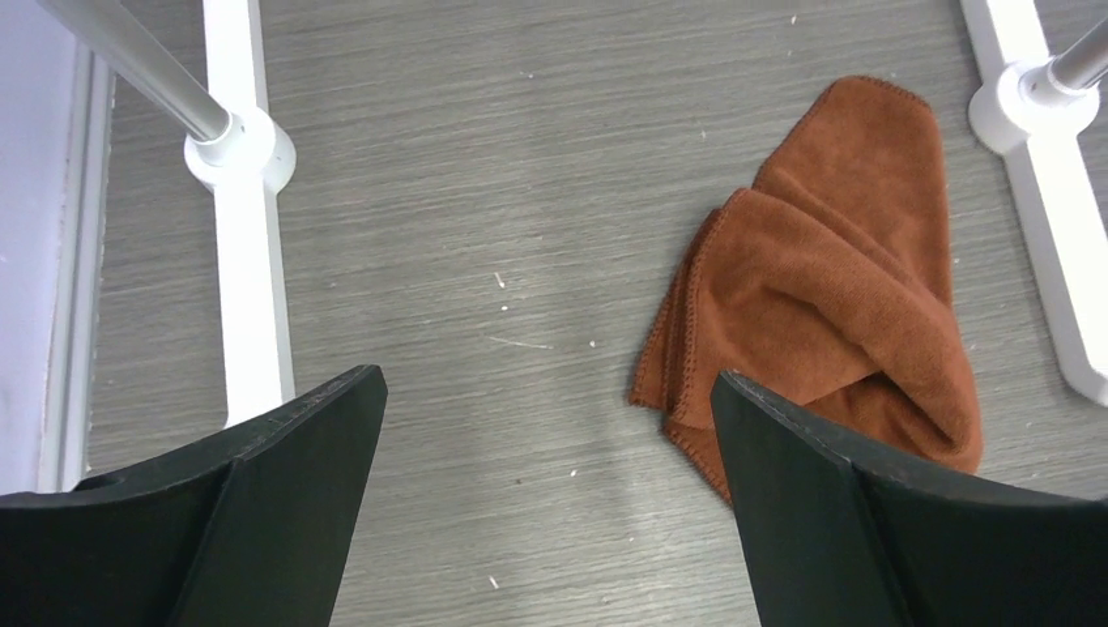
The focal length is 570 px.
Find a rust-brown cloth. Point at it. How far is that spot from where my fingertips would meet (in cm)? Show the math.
Where the fingertips would meet: pixel (544, 384), depth ≈ 14.9 cm
Rust-brown cloth: pixel (805, 306), depth ≈ 28.4 cm
Forward = object depth - fingertip depth = 28.4 - 14.9 = 13.5 cm
Right of the fingertips ≈ 12.9 cm
Down from the fingertips ≈ -2.3 cm
Distance = √(forward² + right² + down²) = √(13.5² + 12.9² + (-2.3)²) = 18.8 cm
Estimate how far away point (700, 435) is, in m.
0.294
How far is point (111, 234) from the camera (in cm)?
35.3
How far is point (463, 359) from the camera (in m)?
0.327
